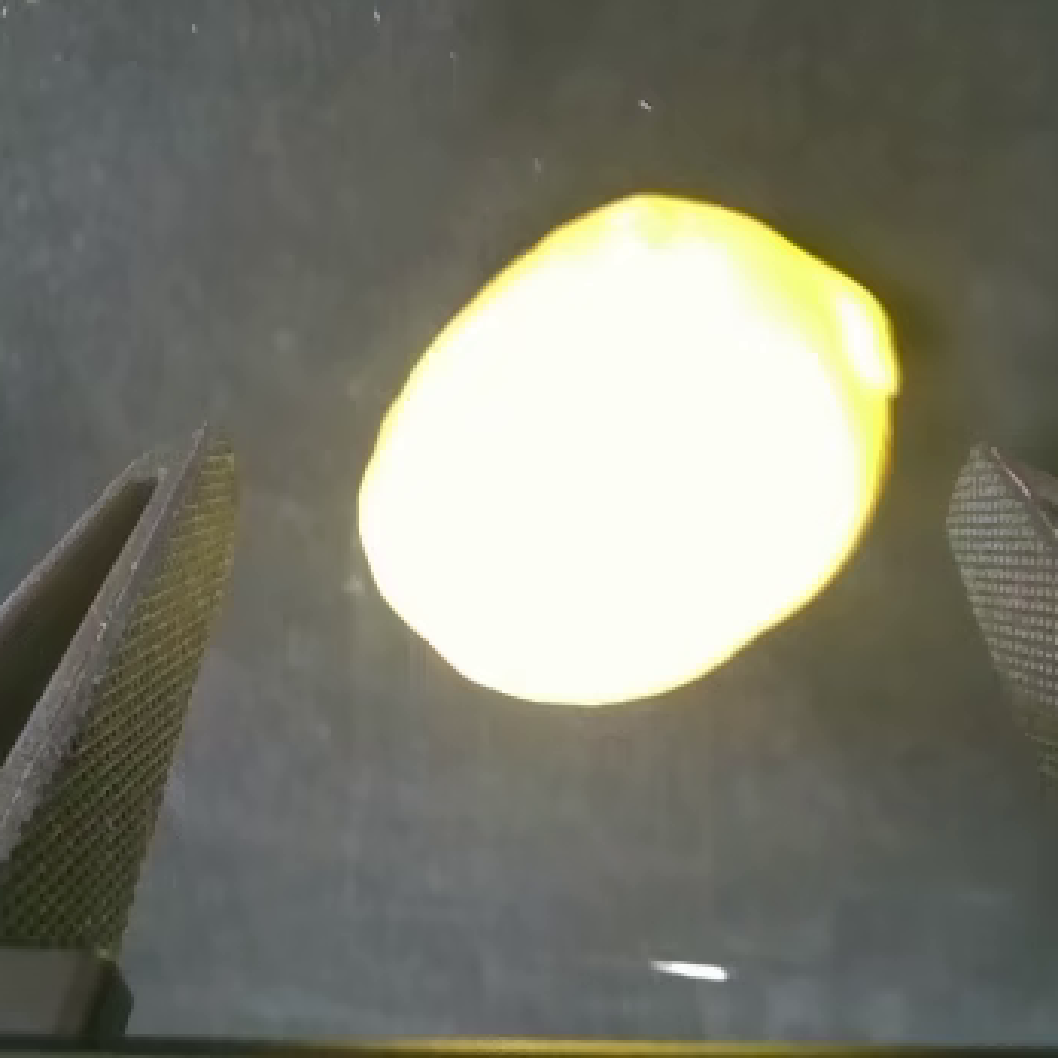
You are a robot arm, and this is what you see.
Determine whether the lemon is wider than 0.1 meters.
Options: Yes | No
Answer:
No
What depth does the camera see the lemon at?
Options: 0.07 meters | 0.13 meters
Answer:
0.13 meters
